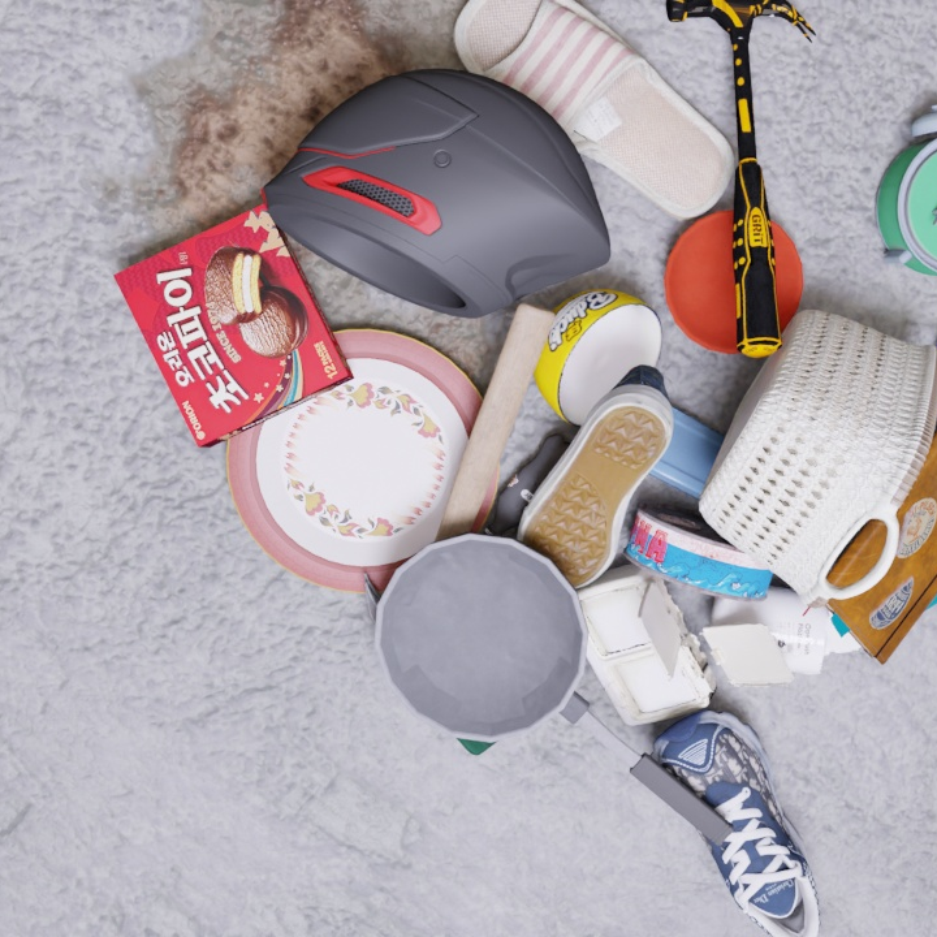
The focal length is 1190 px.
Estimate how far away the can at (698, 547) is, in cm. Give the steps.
Opposite edges: (630, 530), (772, 577)
Physical span across the view ≈ 12.9 cm
Span in pixels = √((772 − 630)² + (577 − 530)²) = 150 px
Distance = focal length × physical span ÷ span in pixels = 1190 × 12.9 ÷ 150 = 102.3 cm
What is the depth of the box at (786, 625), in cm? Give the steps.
Opposite edges: (711, 611), (859, 650)
Physical span across the view ≈ 14.0 cm
Span in pixels = √((859 − 711)² + (650 − 611)²) = 153 px
Distance = focal length × physical span ÷ span in pixels = 1190 × 14.0 ÷ 153 = 108.9 cm
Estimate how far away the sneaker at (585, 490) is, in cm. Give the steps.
Opposite edges: (660, 372), (536, 551)
Physical span across the view ≈ 18.3 cm
Span in pixels = √((660 − 536)² + (551 − 372)²) = 218 px
Distance = focal length × physical span ÷ span in pixels = 1190 × 18.3 ÷ 218 = 99.9 cm
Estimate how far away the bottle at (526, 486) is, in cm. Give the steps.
Opposite edges: (561, 424), (494, 535)
Physical span across the view ≈ 11.4 cm
Span in pixels = √((561 − 494)² + (535 − 424)²) = 130 px
Distance = focal length × physical span ÷ span in pixels = 1190 × 11.4 ÷ 130 = 104.4 cm
